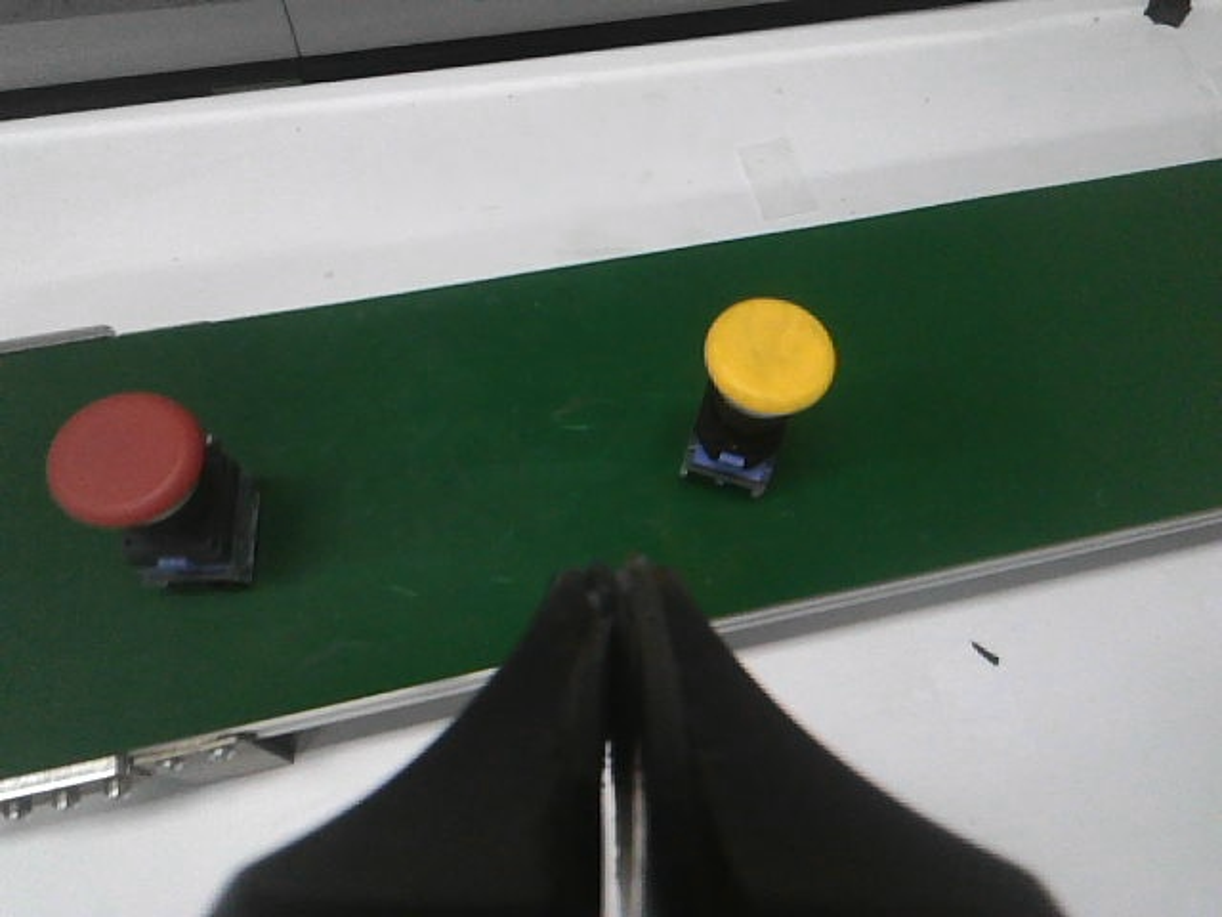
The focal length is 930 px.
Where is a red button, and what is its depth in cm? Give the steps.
Position in the image: (125, 459)
Opposite edges: (126, 394), (126, 526)
Size in pixels = 526 - 394 = 132 px
Real size ≈ 3.7 cm
Depth = focal length × real size / size in pixels = 930 × 3.7 / 132 = 26.1 cm
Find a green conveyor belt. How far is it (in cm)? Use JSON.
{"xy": [455, 444], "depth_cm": 33.0}
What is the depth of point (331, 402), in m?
0.33
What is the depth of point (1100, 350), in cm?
36.1
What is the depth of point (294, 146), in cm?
46.2
